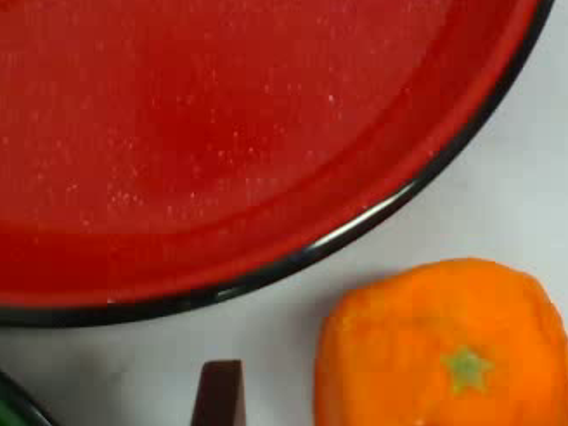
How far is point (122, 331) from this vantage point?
0.260 m

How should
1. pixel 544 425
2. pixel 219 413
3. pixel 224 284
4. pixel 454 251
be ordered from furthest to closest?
pixel 454 251 → pixel 224 284 → pixel 544 425 → pixel 219 413

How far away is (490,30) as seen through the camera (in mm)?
250

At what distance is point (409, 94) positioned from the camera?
0.868 feet

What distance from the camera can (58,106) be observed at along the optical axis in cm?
27.4

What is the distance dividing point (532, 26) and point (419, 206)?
53mm

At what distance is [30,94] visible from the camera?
10.82 inches

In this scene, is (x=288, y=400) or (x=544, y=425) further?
(x=288, y=400)

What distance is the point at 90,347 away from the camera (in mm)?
260

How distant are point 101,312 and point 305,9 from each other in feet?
0.331

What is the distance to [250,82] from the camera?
275mm

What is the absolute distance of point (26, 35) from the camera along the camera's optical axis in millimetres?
280

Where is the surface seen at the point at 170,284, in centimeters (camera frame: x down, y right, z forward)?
(1.6, -2.5, 23.3)

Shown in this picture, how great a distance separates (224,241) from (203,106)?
1.63 inches

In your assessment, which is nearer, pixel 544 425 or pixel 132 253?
pixel 544 425

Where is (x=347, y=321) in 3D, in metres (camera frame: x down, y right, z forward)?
(0.023, 0.013, 0.217)

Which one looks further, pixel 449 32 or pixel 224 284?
pixel 449 32

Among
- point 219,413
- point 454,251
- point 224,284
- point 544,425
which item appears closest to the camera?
point 219,413

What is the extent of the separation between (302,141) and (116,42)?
2.20 inches

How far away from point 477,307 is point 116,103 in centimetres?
11.5

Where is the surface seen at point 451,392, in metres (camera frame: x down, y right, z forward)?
(0.035, 0.032, 0.201)

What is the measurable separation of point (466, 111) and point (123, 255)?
0.294 feet

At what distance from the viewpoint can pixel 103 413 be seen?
0.256 m
